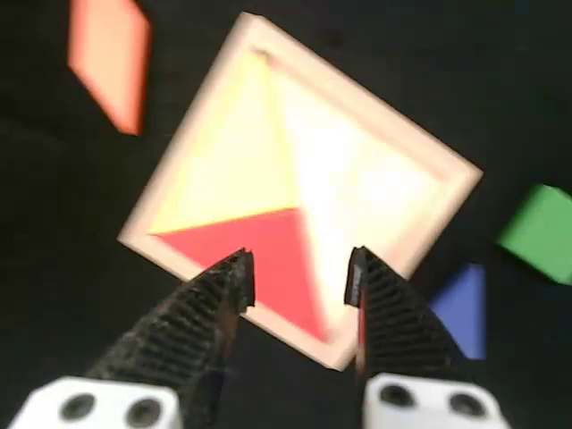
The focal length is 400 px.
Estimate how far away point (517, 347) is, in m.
0.22
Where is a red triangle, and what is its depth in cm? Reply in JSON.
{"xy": [268, 250], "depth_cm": 20.2}
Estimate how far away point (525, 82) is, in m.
0.19
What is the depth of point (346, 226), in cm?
20.3
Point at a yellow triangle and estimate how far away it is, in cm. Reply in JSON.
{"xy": [229, 171], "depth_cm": 19.4}
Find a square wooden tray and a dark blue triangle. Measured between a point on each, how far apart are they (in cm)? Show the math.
Square wooden tray: at (450, 185), depth ≈ 19.8 cm
Dark blue triangle: at (464, 308), depth ≈ 20.6 cm
Offset in the image plane ≈ 6.3 cm
Depth offset = 20.6 - 19.8 = 0.8 cm
Straight-line distance = sqrt(offset in the image plane^2 + depth offset^2) = sqrt(6.3^2 + 0.8^2) = 6.4 cm
